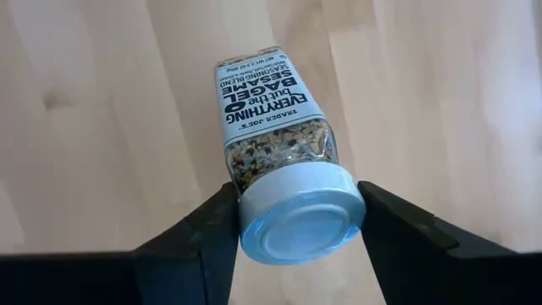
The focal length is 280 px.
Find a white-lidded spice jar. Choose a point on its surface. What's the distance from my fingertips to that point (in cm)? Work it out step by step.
Where the fingertips would meet: at (297, 201), depth ≈ 10.9 cm
White-lidded spice jar: at (301, 204), depth ≈ 7.9 cm
Forward = object depth - fingertip depth = 7.9 - 10.9 = -3.0 cm
Right of the fingertips ≈ -0.2 cm
Down from the fingertips ≈ -0.4 cm
Total distance = √(forward² + right² + down²) = √((-3.0)² + (-0.2)² + (-0.4)²) = 3.0 cm
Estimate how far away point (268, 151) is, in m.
0.092
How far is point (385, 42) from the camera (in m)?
0.248
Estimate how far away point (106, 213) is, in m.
0.226
